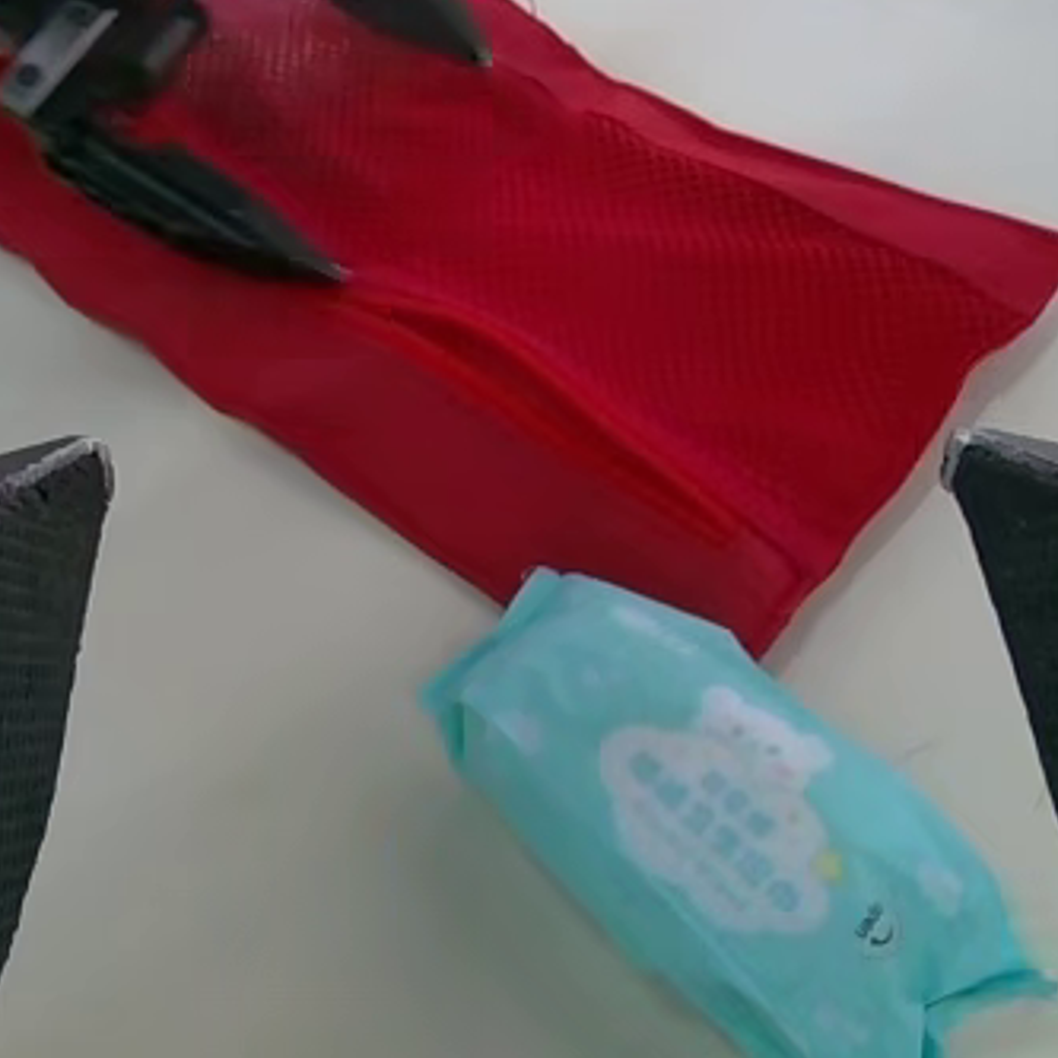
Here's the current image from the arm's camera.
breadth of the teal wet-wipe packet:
4.7 cm
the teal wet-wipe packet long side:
9.0 cm
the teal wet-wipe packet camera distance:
18.1 cm
